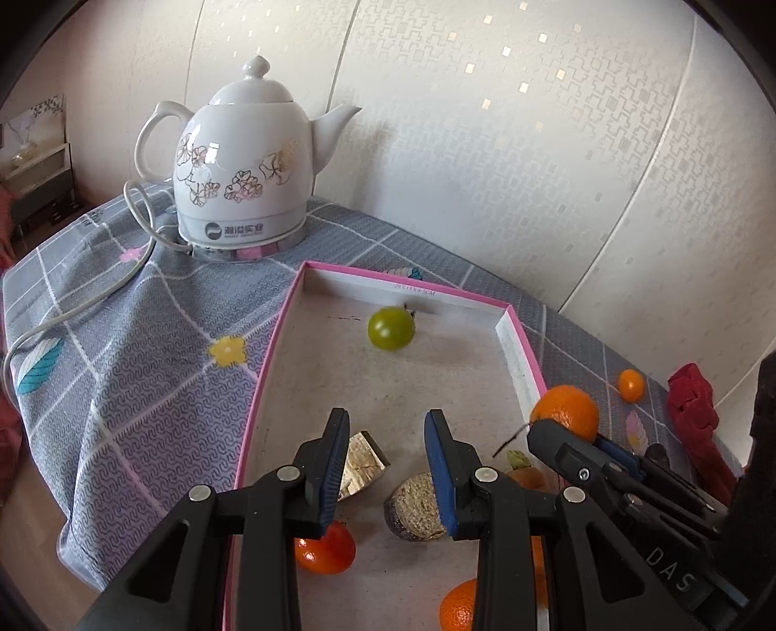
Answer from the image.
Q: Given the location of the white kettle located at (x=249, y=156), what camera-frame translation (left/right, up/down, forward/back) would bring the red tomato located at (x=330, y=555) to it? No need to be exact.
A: 88 mm left / 241 mm up / 90 mm forward.
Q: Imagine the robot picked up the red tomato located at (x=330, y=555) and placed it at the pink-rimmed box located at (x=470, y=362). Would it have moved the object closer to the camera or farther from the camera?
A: Farther.
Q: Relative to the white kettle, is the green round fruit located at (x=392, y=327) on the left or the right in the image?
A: Right.
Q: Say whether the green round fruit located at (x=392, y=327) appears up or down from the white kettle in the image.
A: Down.
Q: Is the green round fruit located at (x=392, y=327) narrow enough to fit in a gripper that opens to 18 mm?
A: No.
